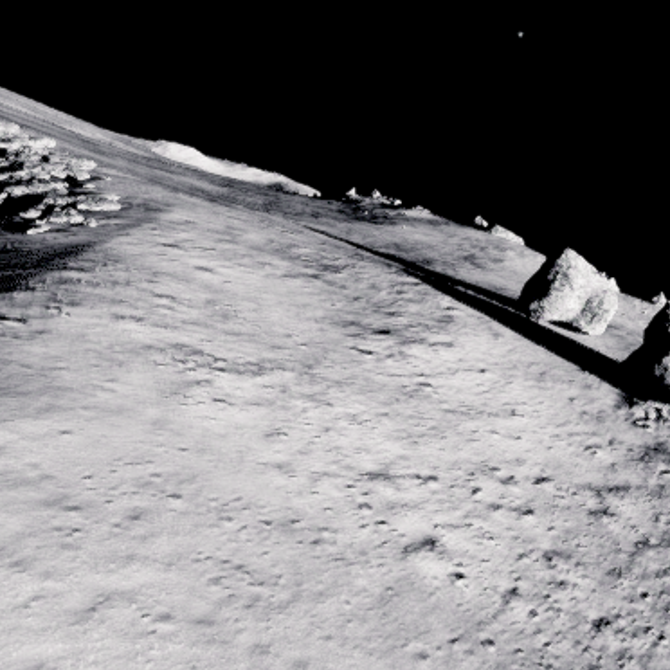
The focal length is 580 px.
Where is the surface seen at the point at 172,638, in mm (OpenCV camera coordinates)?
(-3020, 5768, 11386)

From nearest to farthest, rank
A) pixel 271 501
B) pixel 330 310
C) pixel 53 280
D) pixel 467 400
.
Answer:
pixel 271 501 < pixel 53 280 < pixel 467 400 < pixel 330 310

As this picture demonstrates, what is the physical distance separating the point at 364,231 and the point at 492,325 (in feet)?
129

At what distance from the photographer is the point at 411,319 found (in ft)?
116

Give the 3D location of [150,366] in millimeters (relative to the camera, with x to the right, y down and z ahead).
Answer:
(-5959, 1048, 19887)

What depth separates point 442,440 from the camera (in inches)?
918

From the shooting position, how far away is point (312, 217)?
257 feet

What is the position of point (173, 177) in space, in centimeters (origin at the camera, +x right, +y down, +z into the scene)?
(-1911, -1913, 7288)

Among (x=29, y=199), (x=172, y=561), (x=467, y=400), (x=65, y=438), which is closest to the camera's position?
(x=172, y=561)

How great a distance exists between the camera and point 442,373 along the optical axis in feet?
96.1

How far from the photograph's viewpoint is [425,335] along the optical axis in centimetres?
3343

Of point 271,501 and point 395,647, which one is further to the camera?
point 271,501

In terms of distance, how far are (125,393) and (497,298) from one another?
39.5 m

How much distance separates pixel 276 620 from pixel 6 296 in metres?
14.9

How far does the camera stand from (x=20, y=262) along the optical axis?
25.8 m

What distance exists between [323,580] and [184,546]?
3.46 metres

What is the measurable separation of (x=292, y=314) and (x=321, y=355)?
3.86 metres

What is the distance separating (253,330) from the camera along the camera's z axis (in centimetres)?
2564

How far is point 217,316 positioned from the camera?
1004 inches

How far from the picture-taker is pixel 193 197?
4905 cm

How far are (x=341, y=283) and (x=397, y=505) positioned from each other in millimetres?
20545

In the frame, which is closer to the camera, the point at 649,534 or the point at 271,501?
the point at 271,501

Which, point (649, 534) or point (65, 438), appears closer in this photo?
point (65, 438)
